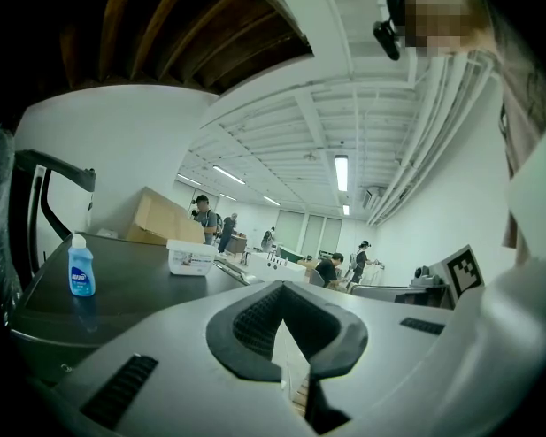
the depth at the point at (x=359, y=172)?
2.33 meters
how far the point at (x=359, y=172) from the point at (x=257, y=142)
2.17 meters
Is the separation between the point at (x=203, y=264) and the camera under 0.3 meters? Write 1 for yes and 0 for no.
0
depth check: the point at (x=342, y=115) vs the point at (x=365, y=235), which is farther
The point at (x=365, y=235)
